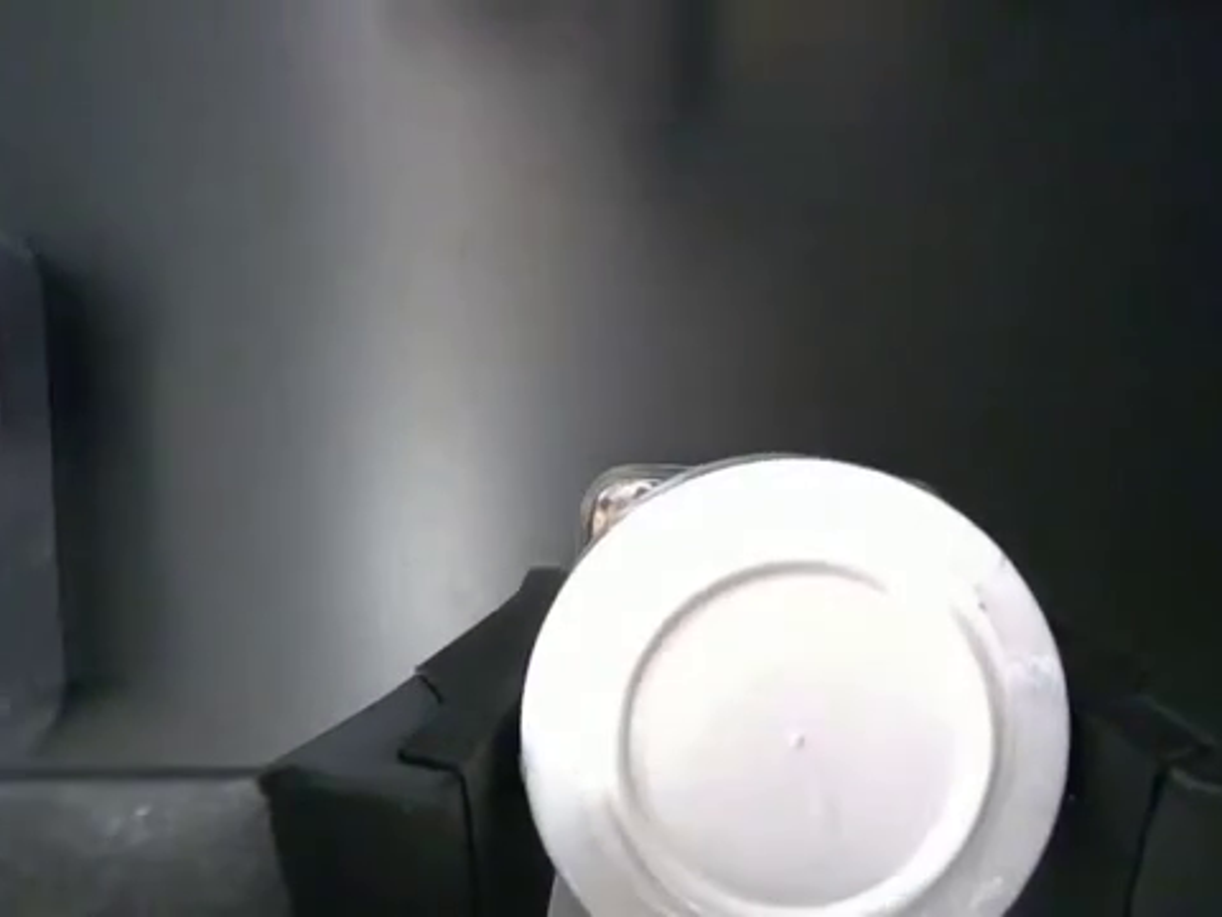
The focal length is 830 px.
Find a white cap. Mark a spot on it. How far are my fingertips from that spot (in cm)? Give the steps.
Where the fingertips would meet: pixel (745, 610), depth ≈ 11.0 cm
White cap: pixel (795, 711), depth ≈ 6.9 cm
Forward = object depth − fingertip depth = 6.9 − 11.0 = -4.1 cm
Right of the fingertips ≈ 0.0 cm
Down from the fingertips ≈ 0.2 cm
Straight-line distance = √(forward² + right² + down²) = √((-4.1)² + 0.0² + 0.2²) = 4.1 cm
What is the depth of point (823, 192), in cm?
30.7
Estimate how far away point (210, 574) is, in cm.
28.1
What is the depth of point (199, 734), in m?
0.277
